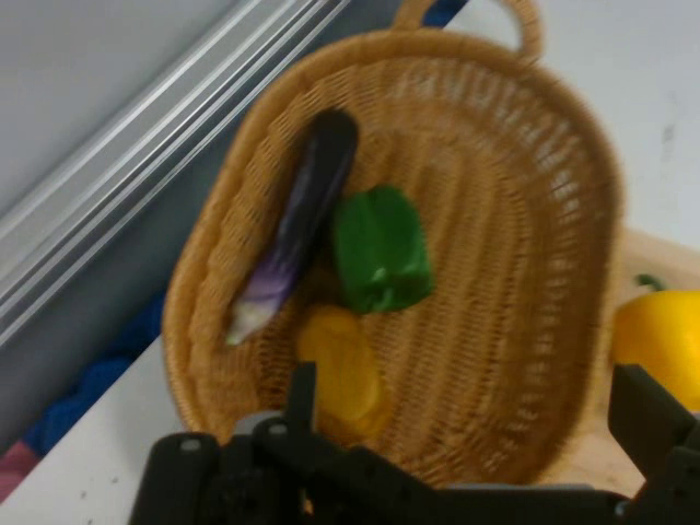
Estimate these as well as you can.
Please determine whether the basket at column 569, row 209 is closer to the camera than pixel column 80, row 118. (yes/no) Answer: yes
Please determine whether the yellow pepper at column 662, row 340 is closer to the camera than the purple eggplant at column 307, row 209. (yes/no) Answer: yes
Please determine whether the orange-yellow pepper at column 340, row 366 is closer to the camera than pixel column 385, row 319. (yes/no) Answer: yes
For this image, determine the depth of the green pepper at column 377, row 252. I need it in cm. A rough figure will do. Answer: 43
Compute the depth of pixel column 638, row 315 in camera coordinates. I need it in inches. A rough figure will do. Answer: 17
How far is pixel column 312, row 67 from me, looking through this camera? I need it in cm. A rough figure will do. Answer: 47
